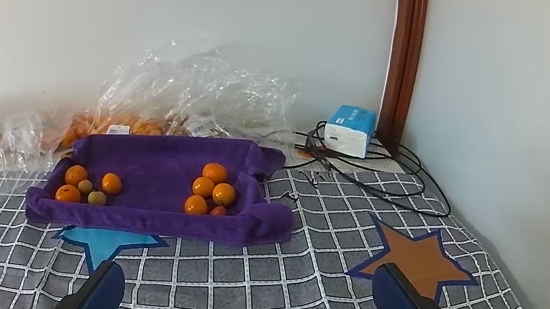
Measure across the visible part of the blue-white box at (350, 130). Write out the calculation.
Real span ≈ 9.3 cm
Opposite edges: (326, 122), (371, 137)
Apparent span = √((371 − 326)² + (137 − 122)²) = 47 px
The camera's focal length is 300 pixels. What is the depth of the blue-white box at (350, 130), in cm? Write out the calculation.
Distance = focal length × real span ÷ apparent span = 300 × 9.3 ÷ 47 = 59.4 cm
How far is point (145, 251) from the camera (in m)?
0.35
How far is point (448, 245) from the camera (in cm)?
37.3
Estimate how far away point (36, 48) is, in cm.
52.3
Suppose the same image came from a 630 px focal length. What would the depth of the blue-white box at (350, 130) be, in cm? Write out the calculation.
Distance = focal length × real span ÷ apparent span = 630 × 9.3 ÷ 47 = 124.7 cm
